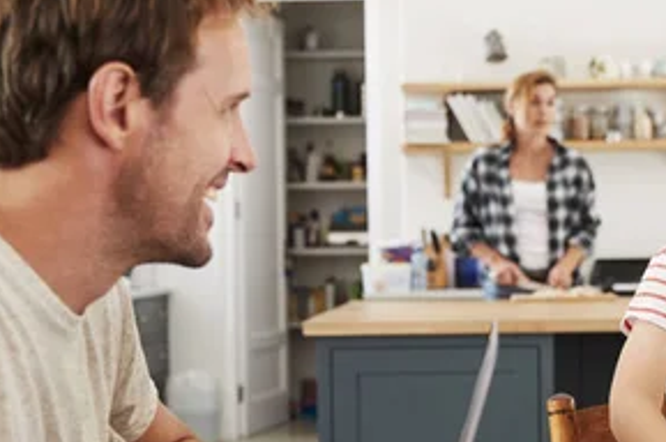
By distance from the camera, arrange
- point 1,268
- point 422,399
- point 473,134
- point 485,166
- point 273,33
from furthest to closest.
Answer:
point 273,33 > point 473,134 > point 485,166 > point 422,399 > point 1,268

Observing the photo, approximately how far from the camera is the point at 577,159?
434 centimetres

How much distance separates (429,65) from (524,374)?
9.98 feet

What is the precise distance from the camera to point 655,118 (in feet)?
17.4

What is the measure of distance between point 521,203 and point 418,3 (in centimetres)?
165

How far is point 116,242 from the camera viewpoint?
0.90 metres

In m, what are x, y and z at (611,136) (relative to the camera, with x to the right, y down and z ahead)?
(1.31, -0.40, 5.27)

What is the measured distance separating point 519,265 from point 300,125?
3.48 m

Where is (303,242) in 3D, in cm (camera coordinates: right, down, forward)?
(-19, 14, 751)

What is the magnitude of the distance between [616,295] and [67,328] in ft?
9.84

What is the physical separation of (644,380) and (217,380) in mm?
5182

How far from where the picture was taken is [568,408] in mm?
1347

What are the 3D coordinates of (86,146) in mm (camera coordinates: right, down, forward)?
(-179, -54, 871)

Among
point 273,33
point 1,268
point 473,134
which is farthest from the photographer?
point 273,33

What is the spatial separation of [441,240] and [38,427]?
3798 mm

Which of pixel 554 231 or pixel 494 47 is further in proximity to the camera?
pixel 494 47

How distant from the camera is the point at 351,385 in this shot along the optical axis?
282 centimetres

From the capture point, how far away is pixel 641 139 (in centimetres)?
523

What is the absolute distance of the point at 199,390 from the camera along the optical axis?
6245 millimetres

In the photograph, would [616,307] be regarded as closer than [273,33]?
Yes

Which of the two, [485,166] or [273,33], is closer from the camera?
[485,166]

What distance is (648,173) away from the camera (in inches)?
214

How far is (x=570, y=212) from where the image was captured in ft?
14.1
